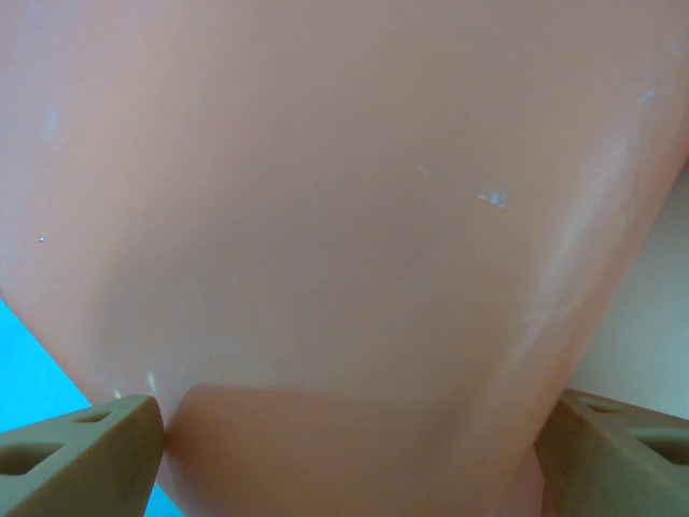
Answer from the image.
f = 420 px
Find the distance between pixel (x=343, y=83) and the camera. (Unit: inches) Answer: Its depth is about 3.8 in.
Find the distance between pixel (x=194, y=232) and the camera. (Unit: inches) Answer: Its depth is about 4.2 in.
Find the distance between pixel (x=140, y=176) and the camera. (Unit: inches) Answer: Its depth is about 4.6 in.
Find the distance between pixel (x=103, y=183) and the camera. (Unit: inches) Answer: Its depth is about 4.8 in.
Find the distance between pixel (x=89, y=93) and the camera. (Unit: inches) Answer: Its depth is about 5.1 in.
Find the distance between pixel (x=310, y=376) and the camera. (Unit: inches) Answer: Its depth is about 3.6 in.
